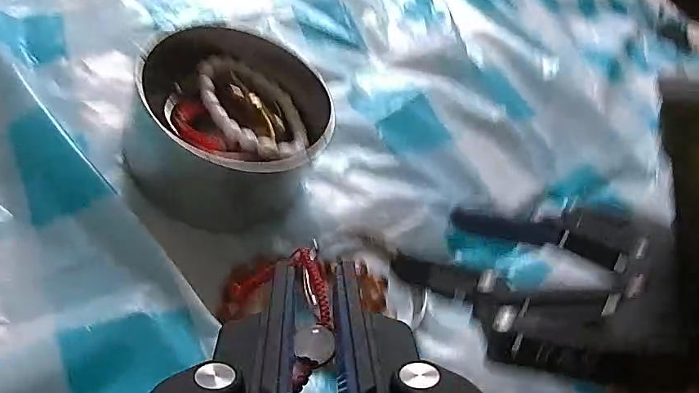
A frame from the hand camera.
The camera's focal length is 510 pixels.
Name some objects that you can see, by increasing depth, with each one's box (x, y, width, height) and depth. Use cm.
1. round metal bowl: [123, 25, 212, 207], 21.8 cm
2. white braided bracelet: [198, 56, 109, 104], 24.6 cm

